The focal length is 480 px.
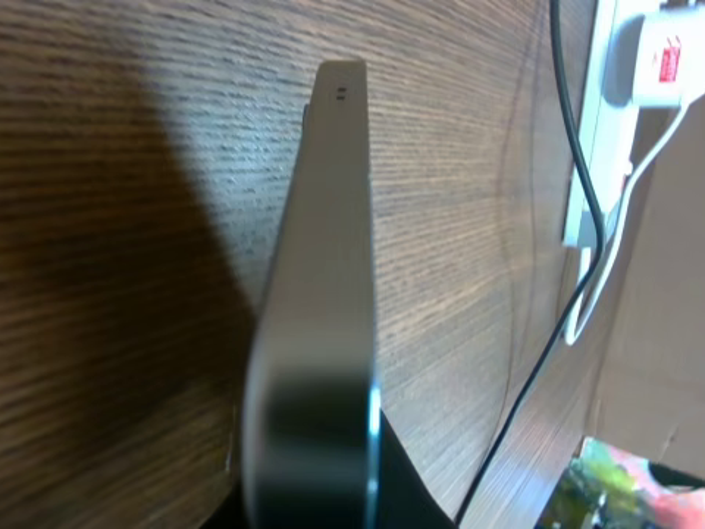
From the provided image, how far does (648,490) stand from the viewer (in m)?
2.10

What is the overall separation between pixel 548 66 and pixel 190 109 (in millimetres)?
212

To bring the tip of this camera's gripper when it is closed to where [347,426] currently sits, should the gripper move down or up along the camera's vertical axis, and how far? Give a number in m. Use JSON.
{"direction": "up", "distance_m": 0.017}

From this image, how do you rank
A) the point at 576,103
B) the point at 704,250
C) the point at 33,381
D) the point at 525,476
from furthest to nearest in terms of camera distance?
1. the point at 704,250
2. the point at 525,476
3. the point at 576,103
4. the point at 33,381

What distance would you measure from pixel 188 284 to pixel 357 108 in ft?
0.16

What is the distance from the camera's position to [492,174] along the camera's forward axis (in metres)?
0.21

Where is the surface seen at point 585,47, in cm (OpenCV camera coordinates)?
(13.6, -12.6, 28.3)

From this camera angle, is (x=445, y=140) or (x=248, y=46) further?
(x=445, y=140)

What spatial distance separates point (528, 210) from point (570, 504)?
2.23 m

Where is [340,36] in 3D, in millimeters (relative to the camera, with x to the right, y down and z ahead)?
(-3, -56, 117)

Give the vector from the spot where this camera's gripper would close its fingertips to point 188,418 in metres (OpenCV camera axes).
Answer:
(-0.031, 0.000, 0.010)

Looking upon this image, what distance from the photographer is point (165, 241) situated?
90 mm

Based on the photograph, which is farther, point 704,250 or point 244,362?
point 704,250

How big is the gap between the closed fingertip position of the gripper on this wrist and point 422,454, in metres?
0.15

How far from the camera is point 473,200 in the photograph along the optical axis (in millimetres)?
205

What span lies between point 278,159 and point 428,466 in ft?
0.61

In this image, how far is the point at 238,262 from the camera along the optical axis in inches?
4.19

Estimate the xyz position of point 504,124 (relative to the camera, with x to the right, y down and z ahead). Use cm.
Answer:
(6.7, -6.2, 21.3)

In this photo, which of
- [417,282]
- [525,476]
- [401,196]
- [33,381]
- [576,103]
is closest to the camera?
[33,381]

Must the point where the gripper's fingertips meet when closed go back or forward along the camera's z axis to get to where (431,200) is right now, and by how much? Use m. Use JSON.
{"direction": "forward", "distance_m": 0.079}

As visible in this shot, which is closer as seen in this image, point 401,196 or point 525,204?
point 401,196

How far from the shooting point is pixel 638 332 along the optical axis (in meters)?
0.75

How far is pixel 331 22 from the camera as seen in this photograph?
11.4 cm

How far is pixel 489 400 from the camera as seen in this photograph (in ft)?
0.97

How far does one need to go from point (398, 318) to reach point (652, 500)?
2518 mm

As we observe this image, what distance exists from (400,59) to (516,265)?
0.17m

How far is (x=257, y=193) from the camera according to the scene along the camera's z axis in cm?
10.7
